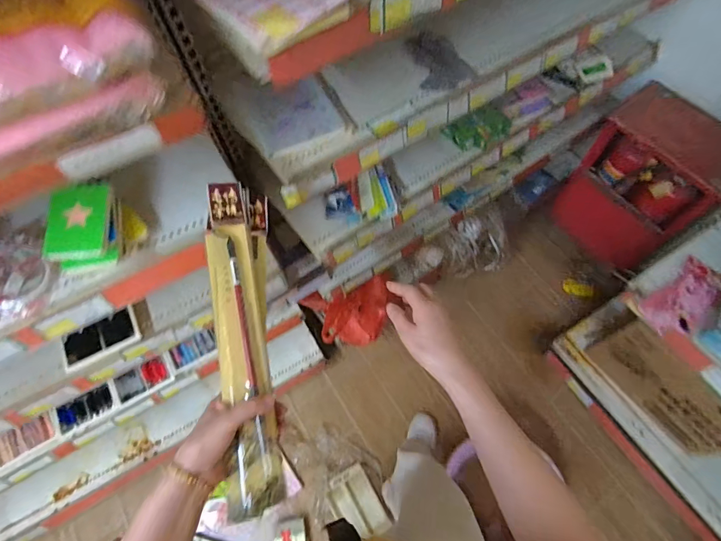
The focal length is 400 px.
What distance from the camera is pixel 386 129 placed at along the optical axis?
0.72 meters

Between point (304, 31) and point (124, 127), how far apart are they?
0.21 meters

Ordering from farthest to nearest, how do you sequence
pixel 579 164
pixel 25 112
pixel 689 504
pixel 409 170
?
pixel 579 164 → pixel 689 504 → pixel 409 170 → pixel 25 112

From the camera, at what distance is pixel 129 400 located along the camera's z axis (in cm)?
98.9

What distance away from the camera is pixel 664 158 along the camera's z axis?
118.1 centimetres

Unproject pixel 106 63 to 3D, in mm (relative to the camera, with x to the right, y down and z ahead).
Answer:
(-222, -181, 353)

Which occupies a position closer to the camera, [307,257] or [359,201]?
[359,201]

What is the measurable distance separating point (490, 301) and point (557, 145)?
620mm

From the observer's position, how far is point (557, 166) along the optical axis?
1454 mm

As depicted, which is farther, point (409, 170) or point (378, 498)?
point (378, 498)

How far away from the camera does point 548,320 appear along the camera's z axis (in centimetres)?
150.2

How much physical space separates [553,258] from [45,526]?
1.90 m

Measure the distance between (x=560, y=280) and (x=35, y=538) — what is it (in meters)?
1.93

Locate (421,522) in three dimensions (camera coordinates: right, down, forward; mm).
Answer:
(110, 454, 701)

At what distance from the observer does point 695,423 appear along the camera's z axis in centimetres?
103.5

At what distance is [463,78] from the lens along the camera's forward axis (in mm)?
767

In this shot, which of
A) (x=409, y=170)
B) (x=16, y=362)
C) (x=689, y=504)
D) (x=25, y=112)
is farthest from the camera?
(x=689, y=504)

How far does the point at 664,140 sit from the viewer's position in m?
1.17

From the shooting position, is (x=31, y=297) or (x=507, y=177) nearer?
(x=31, y=297)

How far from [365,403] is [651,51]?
1.39m

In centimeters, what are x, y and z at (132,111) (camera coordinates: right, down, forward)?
(-22.6, -15.7, 39.9)

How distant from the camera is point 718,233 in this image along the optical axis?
0.94m

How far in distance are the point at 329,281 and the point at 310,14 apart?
2.411 ft
